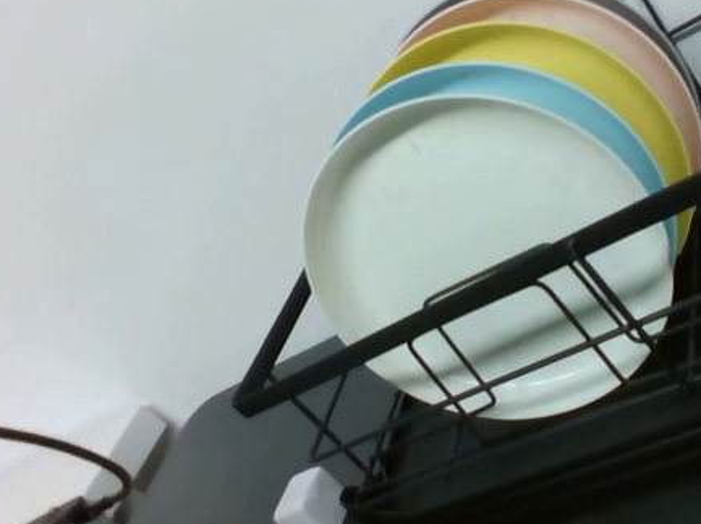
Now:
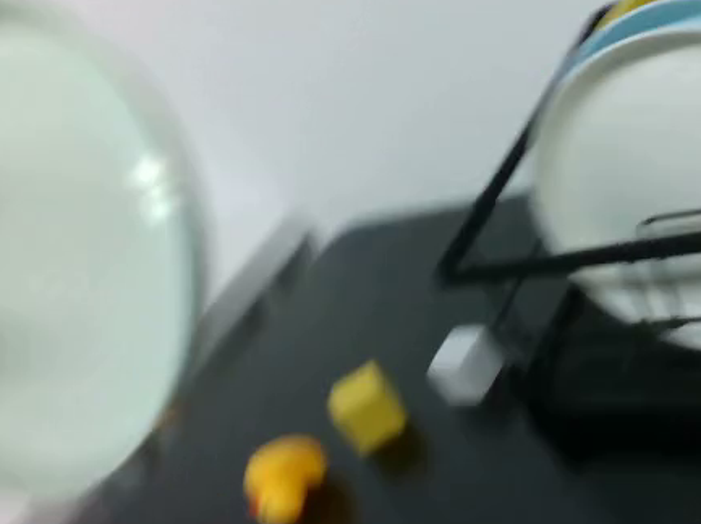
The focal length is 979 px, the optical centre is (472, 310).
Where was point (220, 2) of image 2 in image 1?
[16, 225]
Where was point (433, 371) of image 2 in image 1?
[277, 521]
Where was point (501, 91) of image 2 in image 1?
hidden
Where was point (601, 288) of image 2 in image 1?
[407, 385]
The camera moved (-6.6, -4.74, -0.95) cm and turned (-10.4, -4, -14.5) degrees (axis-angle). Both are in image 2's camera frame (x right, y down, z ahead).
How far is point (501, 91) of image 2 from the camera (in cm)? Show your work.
Match in image 1: hidden, so can't triangulate
Depth ≈ 79.7 cm
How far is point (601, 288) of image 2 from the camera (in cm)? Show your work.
Match in image 1: (407, 385)
Lens distortion: small
Corrected for the turn = (407, 385) rotated by (10.4, 4, 14.5) degrees = (481, 199)
Shift in x = 481 - 601 = -120 px
Pixels from centre = 481 - 472 = 9 px
Depth = (focal length * move right - pixels from centre * move ahead) / shift = (979 * (-6.6) - 9 * (-0.95)) / (-120) = (-6461.4 - (-8.55)) / (-120) = -6452.85 / (-120) = 53.8 cm
